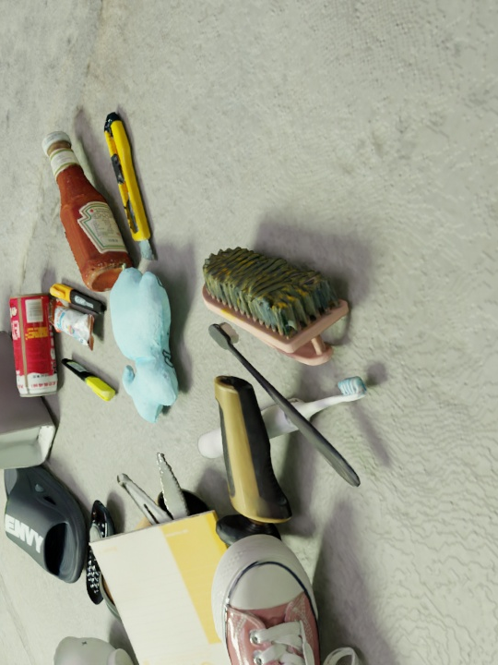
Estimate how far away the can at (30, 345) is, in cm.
111.2
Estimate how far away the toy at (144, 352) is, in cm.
87.9
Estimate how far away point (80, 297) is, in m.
1.027
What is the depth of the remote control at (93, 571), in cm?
102.9
